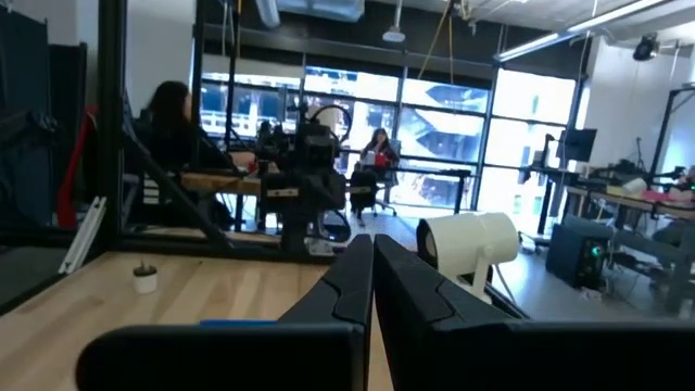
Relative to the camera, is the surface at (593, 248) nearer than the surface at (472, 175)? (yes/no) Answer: Yes.
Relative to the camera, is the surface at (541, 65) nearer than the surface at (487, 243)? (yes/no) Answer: No.
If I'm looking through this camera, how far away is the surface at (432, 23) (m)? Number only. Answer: 4.16
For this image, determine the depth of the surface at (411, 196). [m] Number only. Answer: 4.21
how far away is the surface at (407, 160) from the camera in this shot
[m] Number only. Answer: 4.31
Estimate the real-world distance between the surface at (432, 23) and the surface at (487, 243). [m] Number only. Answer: 4.20
